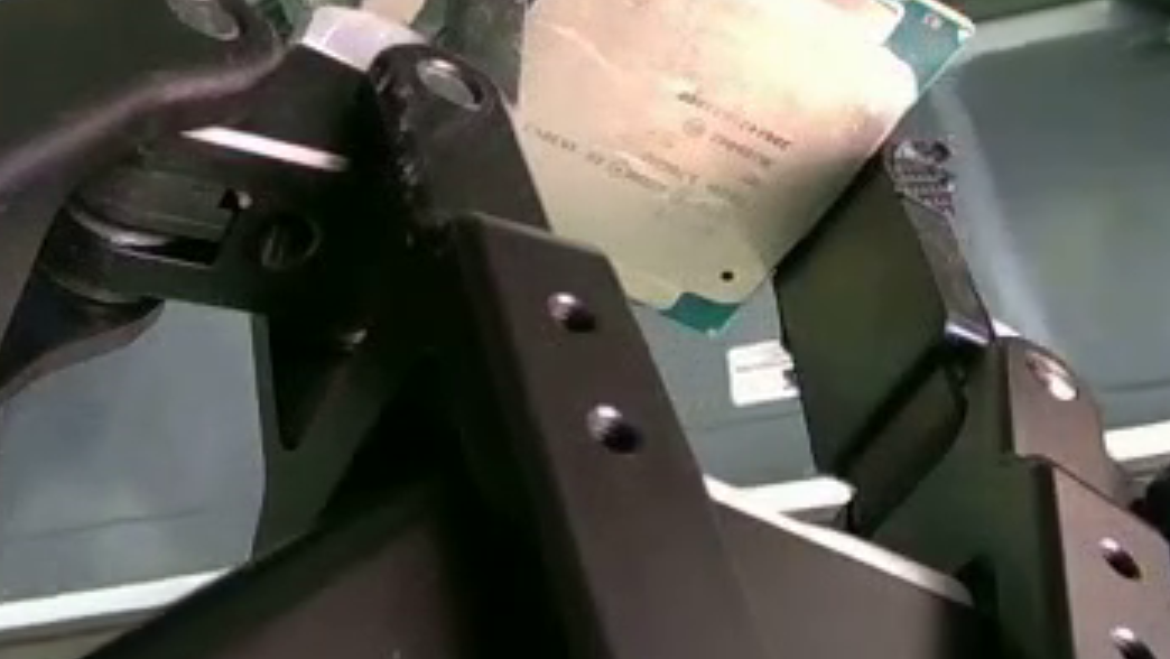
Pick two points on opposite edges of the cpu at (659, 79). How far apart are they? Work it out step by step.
Physical size: about 4.2 cm
Endpoints: (529, 6), (846, 184)
Size in pixels = sqrt((846 - 529)^2 + (184 - 6)^2) = 364 px
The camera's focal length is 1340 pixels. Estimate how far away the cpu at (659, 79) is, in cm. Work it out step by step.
Distance = focal length * physical size / size in pixels = 1340 * 4.2 / 364 = 15.5 cm
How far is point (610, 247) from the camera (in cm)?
15.6
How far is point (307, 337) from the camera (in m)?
0.112
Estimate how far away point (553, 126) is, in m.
0.147
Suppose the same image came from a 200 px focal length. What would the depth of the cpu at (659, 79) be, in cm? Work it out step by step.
Distance = focal length * physical size / size in pixels = 200 * 4.2 / 364 = 2.3 cm
